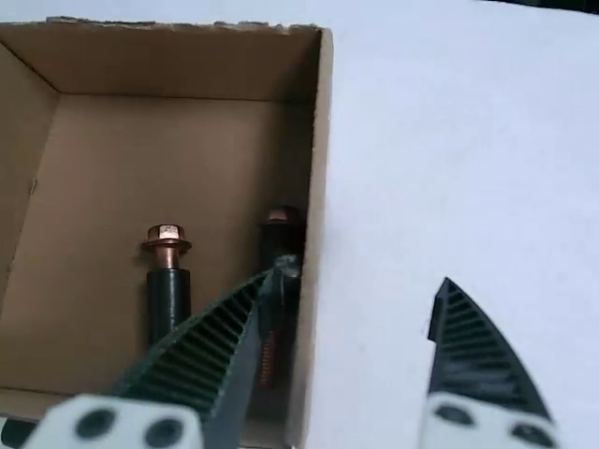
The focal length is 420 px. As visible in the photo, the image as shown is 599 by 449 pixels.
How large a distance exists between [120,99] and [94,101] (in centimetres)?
1.4

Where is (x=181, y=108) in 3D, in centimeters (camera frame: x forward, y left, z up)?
(22.5, 6.7, 6.2)

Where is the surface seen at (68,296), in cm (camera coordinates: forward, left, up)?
(19.9, 11.2, -3.4)

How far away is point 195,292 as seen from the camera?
0.644 ft

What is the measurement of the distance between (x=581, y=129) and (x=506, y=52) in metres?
0.055

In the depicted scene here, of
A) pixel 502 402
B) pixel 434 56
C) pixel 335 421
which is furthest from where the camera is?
pixel 434 56

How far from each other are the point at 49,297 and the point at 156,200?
67 millimetres

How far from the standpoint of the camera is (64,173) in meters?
0.218

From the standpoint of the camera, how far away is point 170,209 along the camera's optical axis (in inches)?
8.24

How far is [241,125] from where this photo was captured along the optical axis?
220mm

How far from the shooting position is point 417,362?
0.181 metres

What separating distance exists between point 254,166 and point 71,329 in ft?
0.375

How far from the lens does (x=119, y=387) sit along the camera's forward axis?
0.274 feet

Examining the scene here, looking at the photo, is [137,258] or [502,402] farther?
[137,258]

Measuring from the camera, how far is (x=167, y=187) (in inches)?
8.37

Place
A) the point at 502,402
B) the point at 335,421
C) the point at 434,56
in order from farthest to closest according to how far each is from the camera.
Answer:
the point at 434,56, the point at 335,421, the point at 502,402

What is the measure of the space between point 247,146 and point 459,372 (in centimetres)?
15.9

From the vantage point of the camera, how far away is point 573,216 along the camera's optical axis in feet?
0.642

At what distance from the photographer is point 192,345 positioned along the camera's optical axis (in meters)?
0.099

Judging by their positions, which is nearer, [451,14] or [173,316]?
[173,316]

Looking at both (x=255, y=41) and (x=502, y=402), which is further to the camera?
(x=255, y=41)

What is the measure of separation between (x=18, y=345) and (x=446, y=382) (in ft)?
0.637

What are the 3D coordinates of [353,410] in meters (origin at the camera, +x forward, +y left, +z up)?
(0.177, -0.019, -0.078)
